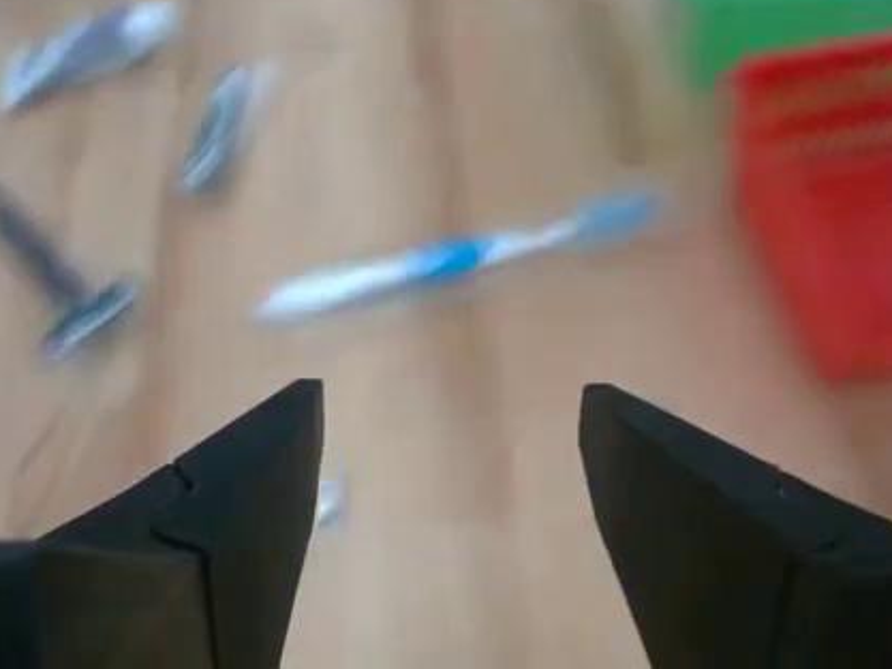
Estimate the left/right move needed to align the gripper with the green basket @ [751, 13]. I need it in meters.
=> 0.132 meters right to line up with the green basket @ [751, 13].
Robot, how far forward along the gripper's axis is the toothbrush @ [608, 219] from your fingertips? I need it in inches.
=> 6.7 inches forward.
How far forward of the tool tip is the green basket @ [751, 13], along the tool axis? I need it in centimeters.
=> Looks like 20.6 centimeters.
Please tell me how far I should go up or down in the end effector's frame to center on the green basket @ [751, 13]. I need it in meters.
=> The gripper's vertical error to the green basket @ [751, 13], expressed in its own frame, is 0.062 meters up.
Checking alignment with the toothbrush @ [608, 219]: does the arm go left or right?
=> I'd say right.
